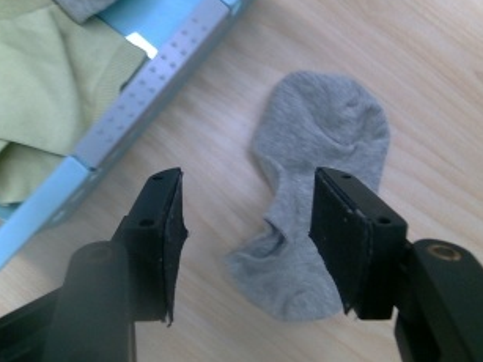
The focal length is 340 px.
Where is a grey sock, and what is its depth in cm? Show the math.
Location: (323, 123)
Edge pixels: (275, 316), (338, 75)
Size in pixels = √((338 - 275)² + (316 - 75)²) = 249 px
Actual size ≈ 15.0 cm
Depth = focal length × actual size / size in pixels = 340 × 15.0 / 249 = 20.5 cm
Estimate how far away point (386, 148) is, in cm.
20.2
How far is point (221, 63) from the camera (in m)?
0.212
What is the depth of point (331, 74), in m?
0.208
